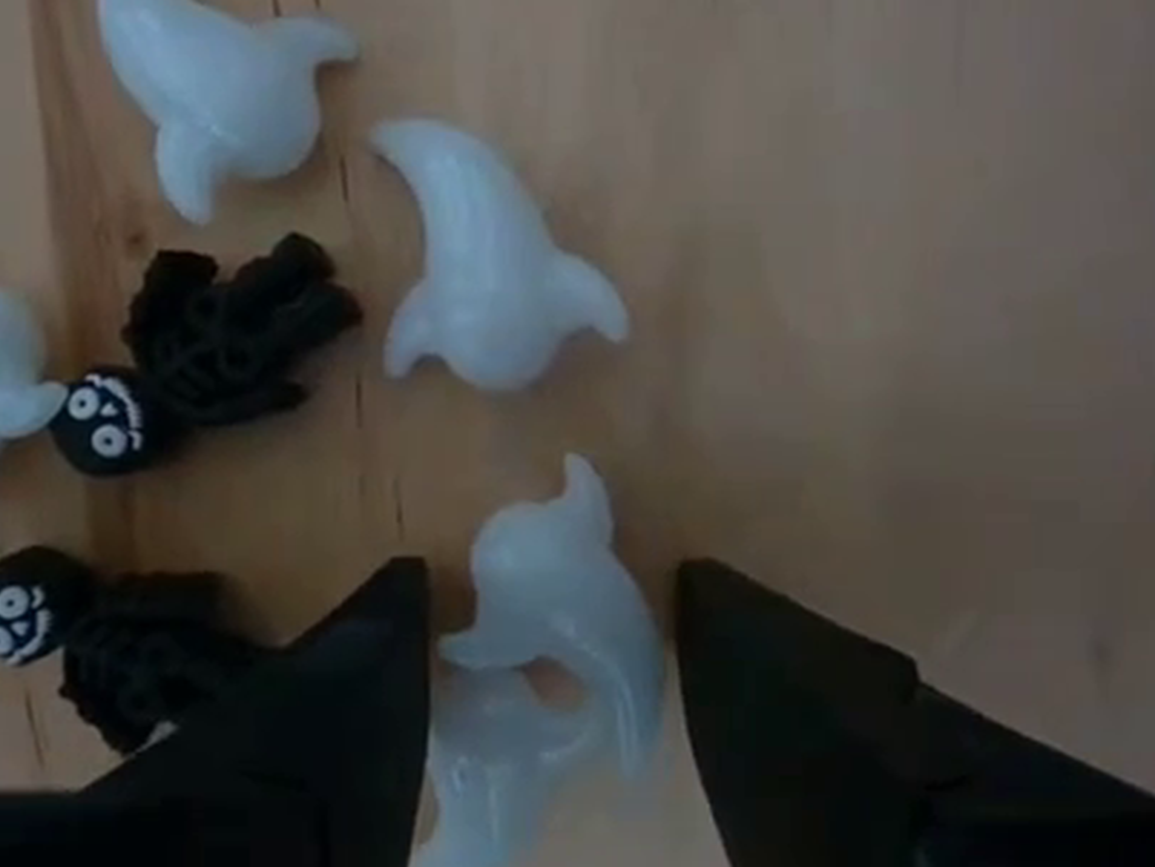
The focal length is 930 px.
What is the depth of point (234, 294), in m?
0.095
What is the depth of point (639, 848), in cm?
11.1
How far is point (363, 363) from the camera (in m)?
0.102
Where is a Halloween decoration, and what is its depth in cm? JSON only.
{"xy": [222, 337], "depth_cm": 9.5}
